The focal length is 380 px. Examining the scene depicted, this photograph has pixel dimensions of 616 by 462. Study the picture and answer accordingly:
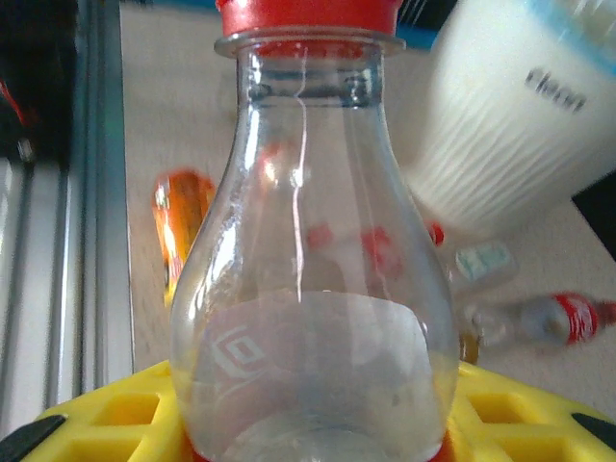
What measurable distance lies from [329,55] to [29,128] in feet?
1.467

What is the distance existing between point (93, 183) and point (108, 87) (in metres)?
0.153

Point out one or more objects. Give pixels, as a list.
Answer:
- clear red-capped bottle (308, 318)

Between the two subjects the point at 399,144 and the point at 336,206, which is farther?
the point at 399,144

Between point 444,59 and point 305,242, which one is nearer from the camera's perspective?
point 305,242

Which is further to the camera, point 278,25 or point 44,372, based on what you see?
point 44,372

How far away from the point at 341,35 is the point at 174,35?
1.951 ft

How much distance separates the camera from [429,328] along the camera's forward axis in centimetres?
6.5

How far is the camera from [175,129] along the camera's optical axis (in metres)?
0.457

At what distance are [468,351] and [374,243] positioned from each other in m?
0.357

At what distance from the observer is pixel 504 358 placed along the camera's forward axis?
0.429 metres

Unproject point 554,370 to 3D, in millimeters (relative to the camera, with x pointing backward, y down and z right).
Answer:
(-442, 160, 291)

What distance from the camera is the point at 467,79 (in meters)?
0.348

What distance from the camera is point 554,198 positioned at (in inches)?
15.85

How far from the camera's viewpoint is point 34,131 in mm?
390

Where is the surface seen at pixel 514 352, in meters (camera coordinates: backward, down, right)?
(-0.437, 0.138, 0.240)

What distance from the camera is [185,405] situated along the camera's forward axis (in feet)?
0.207

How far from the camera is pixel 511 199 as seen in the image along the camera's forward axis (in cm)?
40.1
